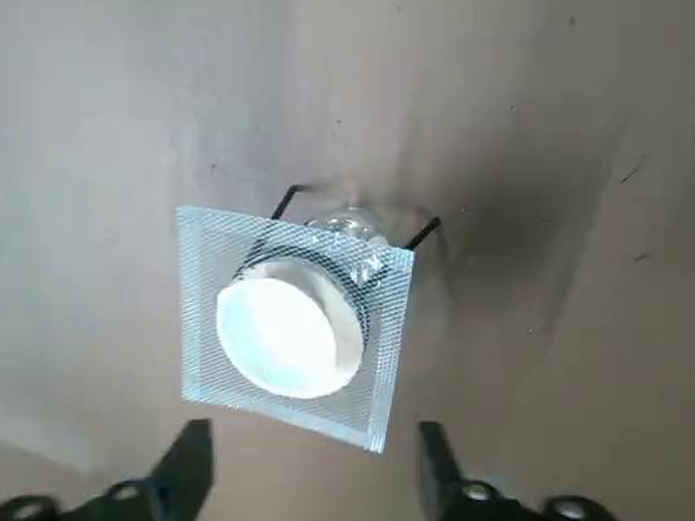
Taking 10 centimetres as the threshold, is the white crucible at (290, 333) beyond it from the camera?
Yes
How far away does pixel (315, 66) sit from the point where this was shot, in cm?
About 33 centimetres
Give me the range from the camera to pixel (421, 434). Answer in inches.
About 5 inches
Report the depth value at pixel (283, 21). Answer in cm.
About 33 centimetres
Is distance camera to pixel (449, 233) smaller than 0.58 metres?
Yes
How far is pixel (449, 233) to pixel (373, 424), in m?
About 0.15 metres
